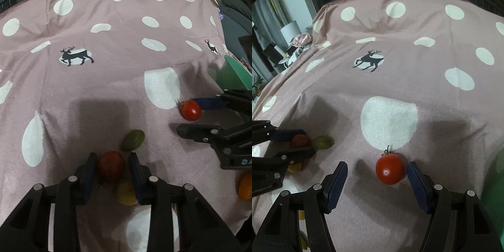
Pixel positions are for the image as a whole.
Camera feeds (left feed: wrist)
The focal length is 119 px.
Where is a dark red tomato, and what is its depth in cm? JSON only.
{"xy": [111, 167], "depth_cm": 9.9}
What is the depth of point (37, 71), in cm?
18.3
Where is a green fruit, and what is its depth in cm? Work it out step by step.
Position in the image: (133, 140)
Edges: (126, 151), (140, 130)
Size in the image = √((140 − 126)² + (151 − 130)²) = 25 px
Actual size ≈ 2.8 cm
Depth = focal length × actual size / size in the image = 119 × 2.8 / 25 = 13.3 cm
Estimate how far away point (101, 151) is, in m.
0.124
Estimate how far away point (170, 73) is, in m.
0.153
